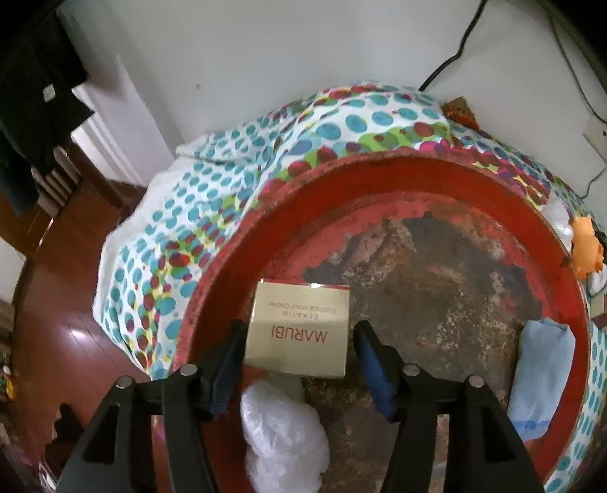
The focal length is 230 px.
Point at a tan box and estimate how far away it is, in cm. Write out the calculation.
Position in the image: (298, 327)
Endpoints: (249, 324), (347, 332)
Size in pixels = sqrt((347 - 249)^2 + (332 - 324)^2) = 98 px
True size: about 4.4 cm
Depth = focal length * true size / size in pixels = 230 * 4.4 / 98 = 10.3 cm
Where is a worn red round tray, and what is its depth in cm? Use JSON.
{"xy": [447, 261], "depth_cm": 15.3}
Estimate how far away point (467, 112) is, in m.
0.22
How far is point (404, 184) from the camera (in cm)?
17.3
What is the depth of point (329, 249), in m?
0.17
